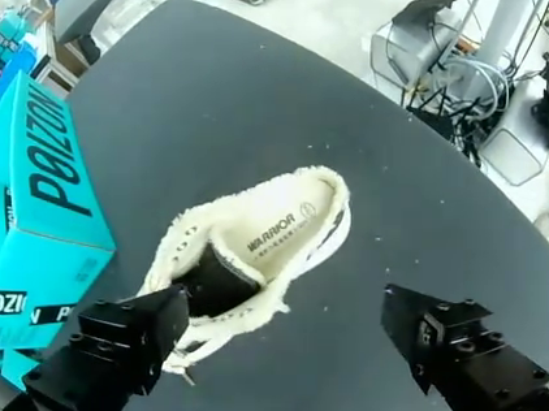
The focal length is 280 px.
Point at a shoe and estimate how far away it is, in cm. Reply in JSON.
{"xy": [268, 242], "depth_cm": 24.9}
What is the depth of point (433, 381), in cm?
6.1
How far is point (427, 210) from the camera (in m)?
0.25
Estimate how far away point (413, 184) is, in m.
0.26
